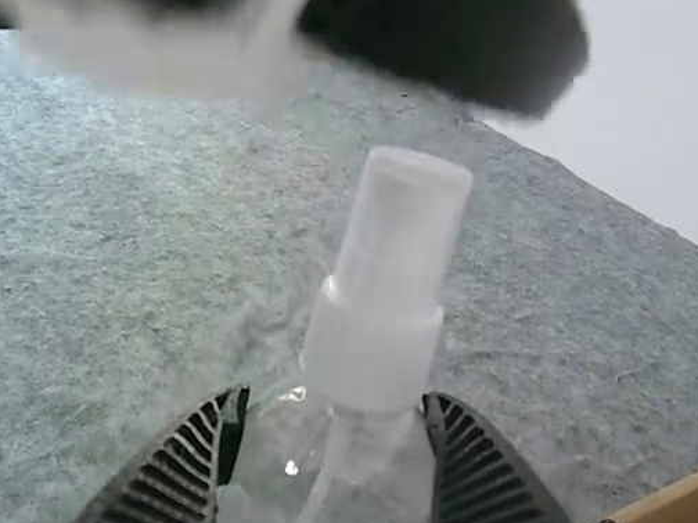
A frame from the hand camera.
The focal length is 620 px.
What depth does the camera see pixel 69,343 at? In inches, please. 10.7 in
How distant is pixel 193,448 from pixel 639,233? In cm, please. 37.5 cm
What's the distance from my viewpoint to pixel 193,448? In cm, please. 10.2 cm
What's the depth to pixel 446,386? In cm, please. 28.0 cm
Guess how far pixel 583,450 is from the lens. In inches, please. 10.5 in
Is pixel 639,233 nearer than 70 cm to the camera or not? yes
